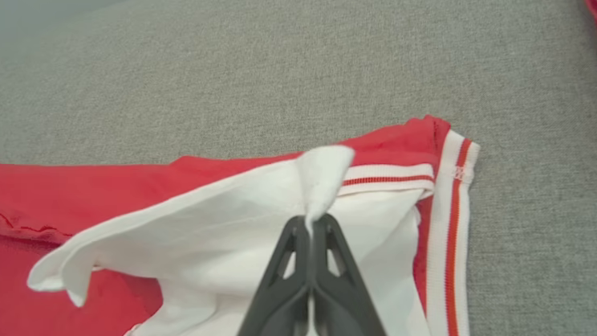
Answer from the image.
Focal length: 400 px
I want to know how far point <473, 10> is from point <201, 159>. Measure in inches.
~7.2 inches
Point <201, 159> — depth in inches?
Roughly 9.0 inches from the viewpoint.
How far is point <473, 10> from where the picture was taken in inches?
About 9.5 inches from the camera.
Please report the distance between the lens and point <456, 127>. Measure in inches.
About 7.8 inches.
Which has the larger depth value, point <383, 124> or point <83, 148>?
Point <83, 148>.
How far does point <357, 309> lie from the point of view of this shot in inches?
Its depth is about 2.7 inches.
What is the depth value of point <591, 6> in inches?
7.8 inches from the camera.
